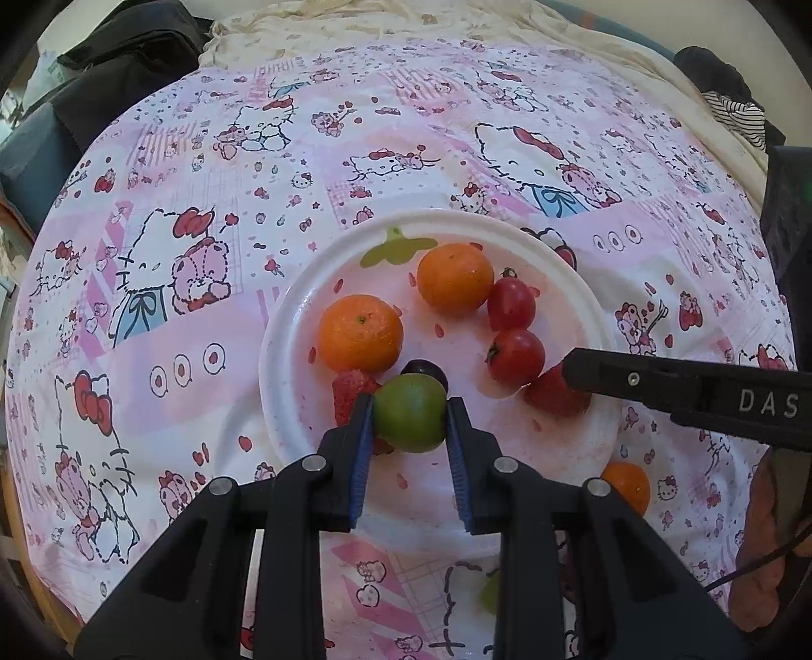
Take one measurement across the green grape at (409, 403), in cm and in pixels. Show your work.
True span ≈ 3.0 cm
Edges: (407, 452), (411, 373)
Apparent span = √((411 - 407)² + (452 - 373)²) = 79 px
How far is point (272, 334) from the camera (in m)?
0.151
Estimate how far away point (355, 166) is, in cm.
23.6
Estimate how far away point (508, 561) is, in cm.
4.8
